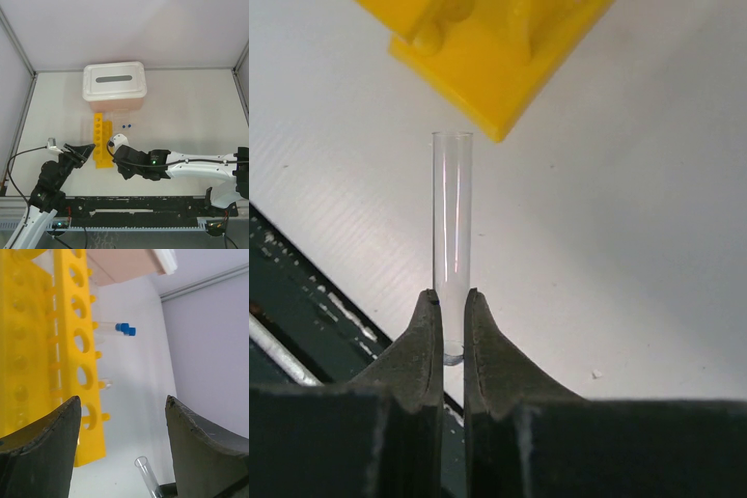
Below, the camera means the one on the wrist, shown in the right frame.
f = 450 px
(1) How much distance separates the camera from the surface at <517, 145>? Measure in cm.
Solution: 24.0 cm.
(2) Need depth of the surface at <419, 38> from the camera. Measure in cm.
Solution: The camera is 21.0 cm from the surface at <419, 38>.
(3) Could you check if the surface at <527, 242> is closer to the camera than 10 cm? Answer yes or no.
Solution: No.
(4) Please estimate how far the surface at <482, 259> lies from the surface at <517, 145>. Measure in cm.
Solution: Somewhere around 6.5 cm.
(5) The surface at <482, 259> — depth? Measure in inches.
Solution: The surface at <482, 259> sits about 9.8 in away.
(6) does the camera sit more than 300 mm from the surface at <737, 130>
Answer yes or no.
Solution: No.
